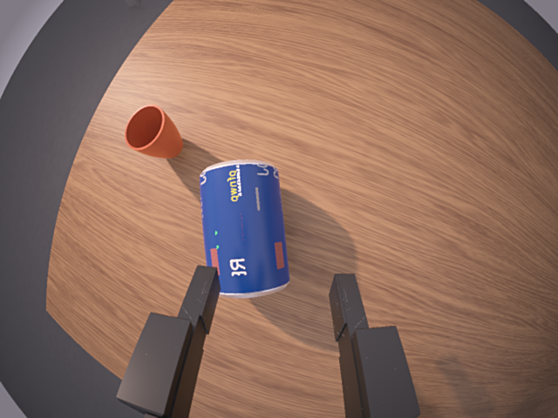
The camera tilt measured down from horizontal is 84°.
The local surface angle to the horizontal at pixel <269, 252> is 42°.
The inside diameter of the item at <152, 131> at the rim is 5 centimetres.
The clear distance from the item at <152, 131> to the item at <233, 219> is 6 centimetres.
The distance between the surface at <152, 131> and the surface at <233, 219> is 16 centimetres.
